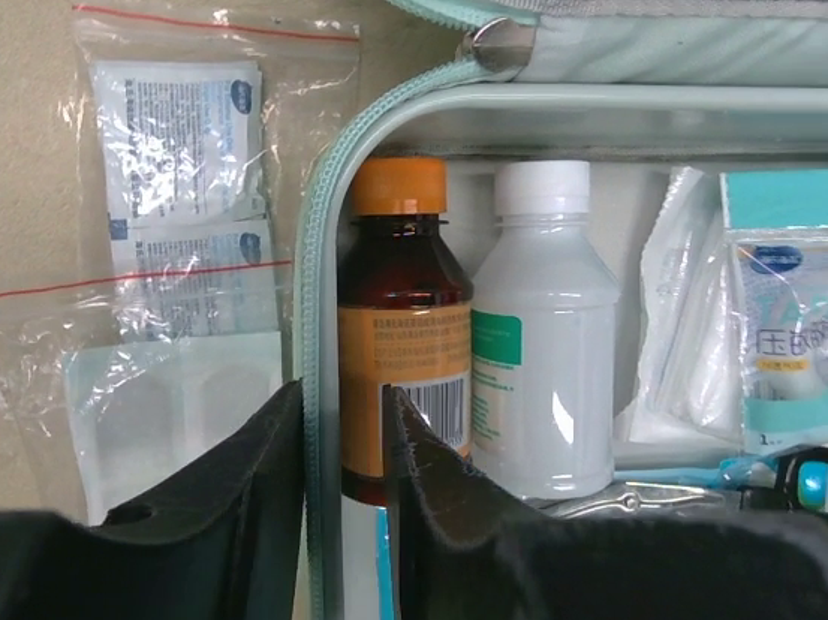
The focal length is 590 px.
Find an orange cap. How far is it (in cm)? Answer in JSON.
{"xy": [391, 187], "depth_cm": 16.2}
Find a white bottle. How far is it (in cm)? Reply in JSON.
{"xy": [544, 289], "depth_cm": 16.6}
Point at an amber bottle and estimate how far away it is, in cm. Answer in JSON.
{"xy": [405, 292], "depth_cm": 15.9}
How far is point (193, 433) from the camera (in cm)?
19.6
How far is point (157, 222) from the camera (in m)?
0.184
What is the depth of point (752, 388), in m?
0.197
